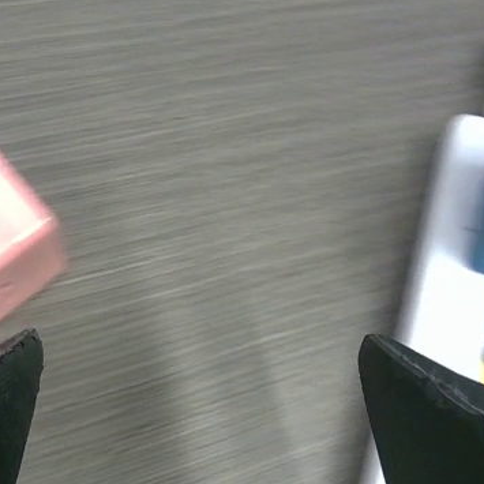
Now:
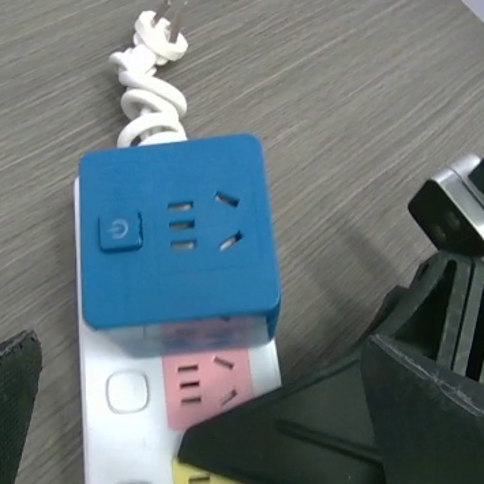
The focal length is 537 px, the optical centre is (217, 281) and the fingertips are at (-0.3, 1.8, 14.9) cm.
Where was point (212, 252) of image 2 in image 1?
out of view
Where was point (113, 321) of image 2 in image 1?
out of view
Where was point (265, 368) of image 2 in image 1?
out of view
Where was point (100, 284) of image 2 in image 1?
out of view
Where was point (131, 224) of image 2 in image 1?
out of view
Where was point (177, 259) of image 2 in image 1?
out of view
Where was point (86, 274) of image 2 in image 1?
out of view
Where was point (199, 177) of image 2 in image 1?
out of view
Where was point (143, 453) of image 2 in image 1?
[458, 343]
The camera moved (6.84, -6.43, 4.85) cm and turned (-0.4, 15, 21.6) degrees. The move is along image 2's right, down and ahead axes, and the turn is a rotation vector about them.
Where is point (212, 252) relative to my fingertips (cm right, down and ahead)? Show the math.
In image 1: out of view, so can't triangulate
Estimated depth ≈ 16.5 cm
Right of the camera = (x − centre x) × depth / focal length = (212 − 217) × 16.5 / 537 = -0.2 cm
Down from the camera = (y − centre y) × depth / focal length = (252 − 281) × 16.5 / 537 = -0.9 cm
Offset = (right, down, depth) − fingertips = (-0.2, -0.9, 16.5) − (-0.3, 1.8, 14.9) = (0.1, -2.7, 1.6) cm
Between the fingers? no
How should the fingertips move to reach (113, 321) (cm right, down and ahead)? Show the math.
In image 1: out of view, so can't triangulate
Estimated depth ≈ 15.7 cm
Right of the camera = (x − centre x) × depth / focal length = (113 − 217) × 15.7 / 537 = -3.0 cm
Down from the camera = (y − centre y) × depth / focal length = (321 − 281) × 15.7 / 537 = 1.2 cm
Offset = (right, down, depth) − fingertips = (-3.0, 1.2, 15.7) − (-0.3, 1.8, 14.9) = (-2.7, -0.6, 0.8) cm
Between the fingers? maybe
